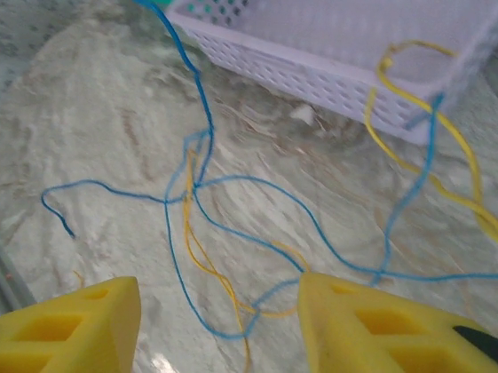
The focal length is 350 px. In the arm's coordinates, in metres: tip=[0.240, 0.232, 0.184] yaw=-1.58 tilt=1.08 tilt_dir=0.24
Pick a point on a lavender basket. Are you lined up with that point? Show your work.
Lavender basket: pixel (285, 75)
Where the gripper would land if lowered vertically: (331, 343)
Offset right in the picture ≈ 0.007 m, after correcting for the viewing angle (in raw pixels, the point is left of the landing spot)
Offset up in the picture ≈ 0.194 m
Picture right, in the arm's axes = (cos(yaw), sin(yaw)) = (cos(-1.58), sin(-1.58)) = (-0.009, -1.000)
Picture up, in the arm's axes = (-sin(yaw), cos(yaw)) = (1.000, -0.009)
Move = offset right × picture right + offset up × picture up = 0.007 × (-0.009, -1.000) + 0.194 × (1.000, -0.009) = (0.194, -0.009) m
Goal = tip + move = (0.240, 0.232) + (0.194, -0.009) = (0.434, 0.223) m
Length of the move = √(0.194² + (-0.009)²) = 0.194 m
Lined up (within 0.02 m)? 0.194 ≥ 0.02, so no
